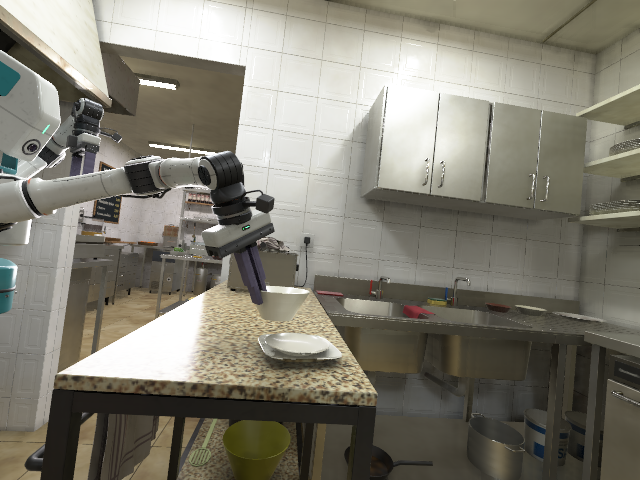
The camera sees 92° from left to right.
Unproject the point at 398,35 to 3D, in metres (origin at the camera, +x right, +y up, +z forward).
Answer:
(0.501, 1.306, 1.971)

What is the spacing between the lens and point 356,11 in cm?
194.4

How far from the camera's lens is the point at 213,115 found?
152.92 inches

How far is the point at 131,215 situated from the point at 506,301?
21.319ft

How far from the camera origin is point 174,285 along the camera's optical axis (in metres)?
6.08

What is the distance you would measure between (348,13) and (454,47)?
723 millimetres

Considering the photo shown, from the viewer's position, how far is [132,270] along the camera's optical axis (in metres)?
5.43

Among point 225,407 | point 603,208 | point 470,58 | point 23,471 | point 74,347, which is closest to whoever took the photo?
point 225,407

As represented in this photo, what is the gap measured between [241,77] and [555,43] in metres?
2.49

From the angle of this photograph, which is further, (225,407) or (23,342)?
(23,342)

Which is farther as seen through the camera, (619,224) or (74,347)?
(74,347)

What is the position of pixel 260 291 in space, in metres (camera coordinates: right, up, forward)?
(-0.120, -0.104, 0.622)

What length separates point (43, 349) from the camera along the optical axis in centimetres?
169.1

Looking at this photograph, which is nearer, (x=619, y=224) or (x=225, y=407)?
(x=225, y=407)

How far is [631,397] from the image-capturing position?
1068 mm

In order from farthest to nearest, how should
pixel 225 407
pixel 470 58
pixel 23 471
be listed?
1. pixel 470 58
2. pixel 23 471
3. pixel 225 407

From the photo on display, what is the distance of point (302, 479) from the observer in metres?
1.11

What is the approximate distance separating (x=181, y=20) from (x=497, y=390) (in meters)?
3.00

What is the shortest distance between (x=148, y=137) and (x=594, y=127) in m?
5.62

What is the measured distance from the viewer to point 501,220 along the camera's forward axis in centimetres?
201.9

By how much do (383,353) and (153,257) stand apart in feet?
18.88

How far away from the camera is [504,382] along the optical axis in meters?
1.99

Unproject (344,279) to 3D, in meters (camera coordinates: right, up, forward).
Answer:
(0.149, -0.240, 1.872)
